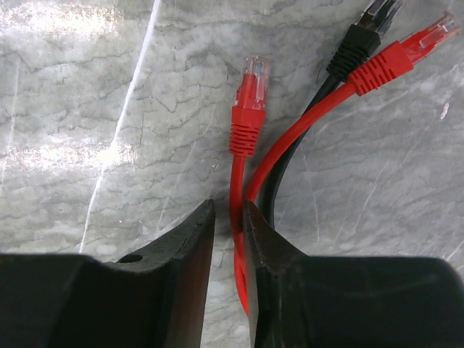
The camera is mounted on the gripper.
> Planning a pinch grasp: is the red plug @ 249,114 narrower than the 3 cm finger gap? (Y/N)
Y
> What would the red plug @ 249,114 measure tip to tip? Reply in plain English.
It measures roughly 4.5 cm.
